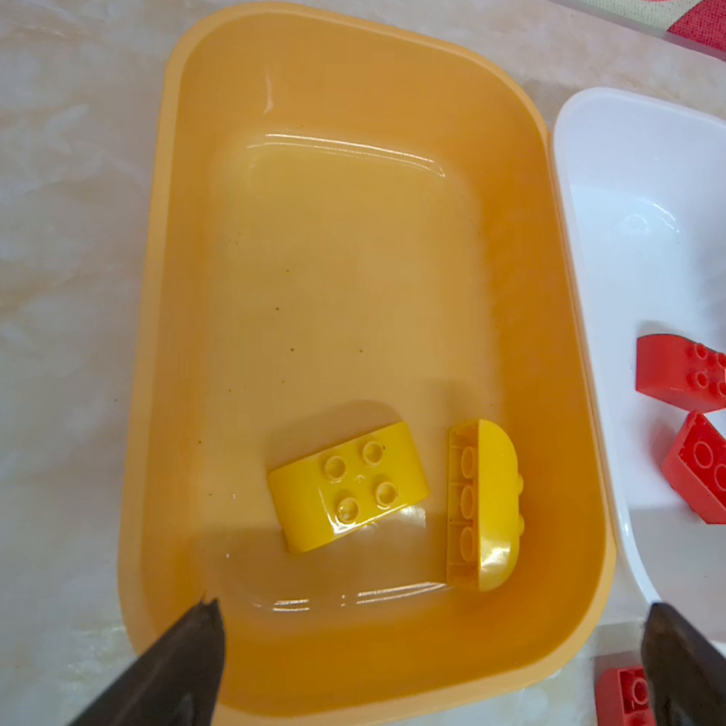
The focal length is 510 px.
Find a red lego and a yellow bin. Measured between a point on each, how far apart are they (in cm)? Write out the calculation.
Red lego: at (711, 477), depth ≈ 26.4 cm
Yellow bin: at (359, 289), depth ≈ 25.1 cm
Gap in the image plane ≈ 20.3 cm
Depth gap = 26.4 − 25.1 = 1.3 cm
Distance = √(gap in the image plane² + depth gap²) = √(20.3² + 1.3²) = 20.3 cm
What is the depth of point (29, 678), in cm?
17.2
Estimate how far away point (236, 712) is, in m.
0.134
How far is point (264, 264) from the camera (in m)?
0.238
